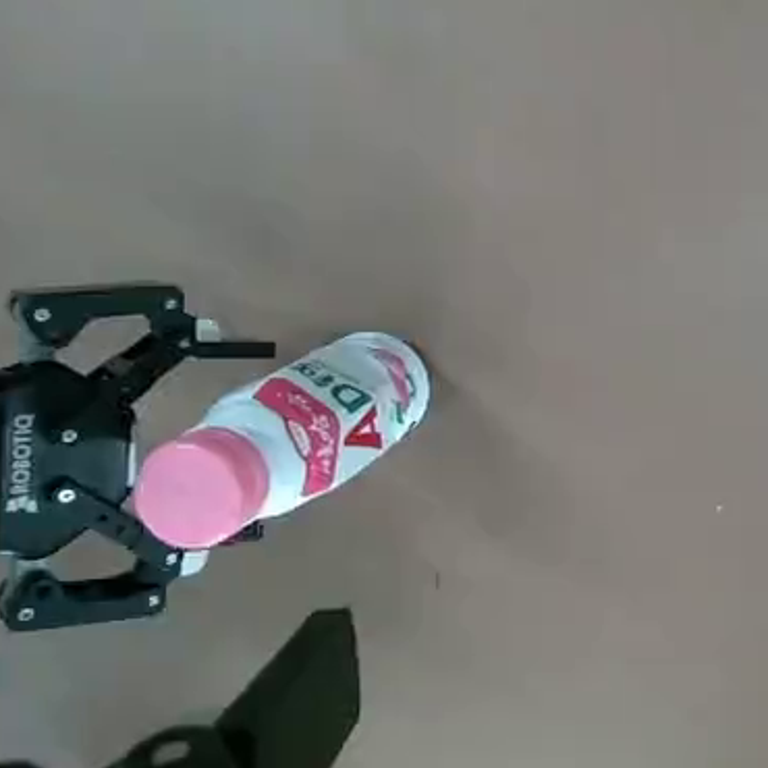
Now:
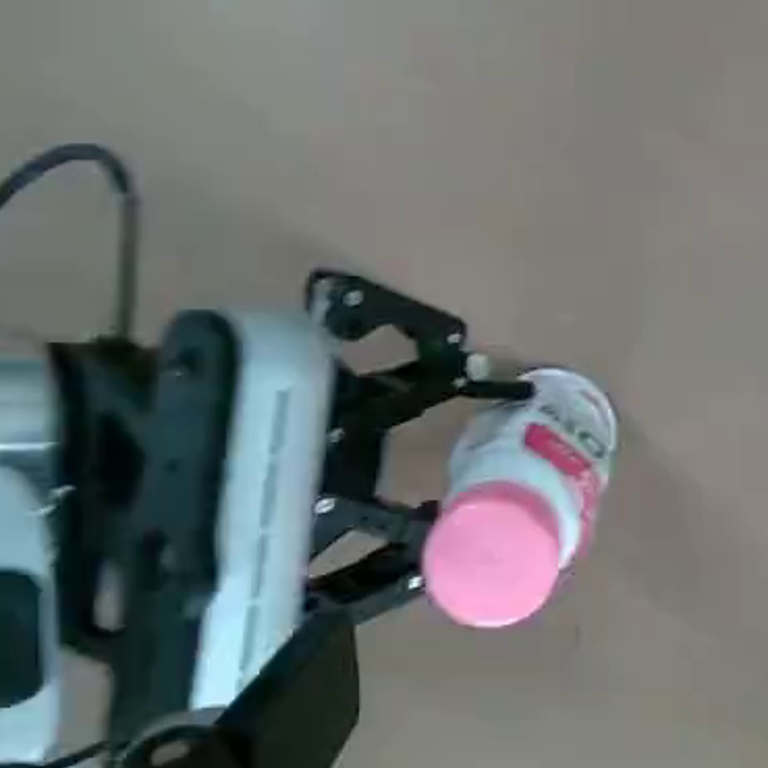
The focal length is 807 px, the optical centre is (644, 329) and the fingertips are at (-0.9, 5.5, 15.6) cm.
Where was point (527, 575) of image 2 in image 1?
[218, 503]
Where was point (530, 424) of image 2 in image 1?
[270, 379]
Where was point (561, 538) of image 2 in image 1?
[264, 472]
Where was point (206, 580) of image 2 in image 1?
out of view
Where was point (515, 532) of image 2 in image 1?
[202, 467]
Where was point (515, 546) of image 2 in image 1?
[202, 478]
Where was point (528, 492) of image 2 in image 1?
[231, 435]
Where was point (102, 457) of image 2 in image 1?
out of view
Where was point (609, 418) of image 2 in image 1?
[415, 371]
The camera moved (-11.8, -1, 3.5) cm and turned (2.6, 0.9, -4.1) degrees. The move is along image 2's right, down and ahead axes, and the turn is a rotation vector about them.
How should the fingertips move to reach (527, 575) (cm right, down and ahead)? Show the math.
Match in image 1: (218, 503)
Lens distortion: small
Without the rotation = (218, 503) rotated by (-2.6, -0.9, 4.1) degrees = (184, 511)
Parallax in x = 184 - 527 = -343 px
Pixels from centre = 184 - 644 = -460 px
Depth = (focal length × move right - pixels from centre × move ahead) / parallax = (807 × (-11.8) - (-460) × 3.5) / (-343) = (-9522.6 - (-1610)) / (-343) = -7912.6 / (-343) = 23.1 cm
Right of the camera = (x - centre x) × depth / focal length = (527 - 644) × 23.1 / 807 = -3.3 cm
Down from the camera = (y - centre y) × depth / focal length = (575 - 329) × 23.1 / 807 = 7.0 cm
From the fingertips = (right, down, depth) - fingertips = (-3.3, 7.0, 23.1) - (-0.9, 5.5, 15.6) = (-2.4, 1.5, 7.5) cm
Between the fingers? no
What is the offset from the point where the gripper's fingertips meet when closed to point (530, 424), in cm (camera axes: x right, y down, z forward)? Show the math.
Match in image 1: (270, 379)
Lens distortion: small
Without the rotation = (270, 379) rotated by (-2.6, -0.9, 4.1) degrees = (249, 389)
Parallax in x = 249 - 530 = -281 px
Pixels from centre = 249 - 644 = -395 px
Depth = (focal length × move right - pixels from centre × move ahead) / parallax = (807 × (-11.8) - (-395) × 3.5) / (-281) = (-9522.6 - (-1382.5)) / (-281) = -8140.1 / (-281) = 29.0 cm
Right of the camera = (x - centre x) × depth / focal length = (530 - 644) × 29.0 / 807 = -4.1 cm
Down from the camera = (y - centre y) × depth / focal length = (424 - 329) × 29.0 / 807 = 3.4 cm
From the fingertips = (right, down, depth) - fingertips = (-4.1, 3.4, 29.0) - (-0.9, 5.5, 15.6) = (-3.2, -2.1, 13.4) cm
Between the fingers? no
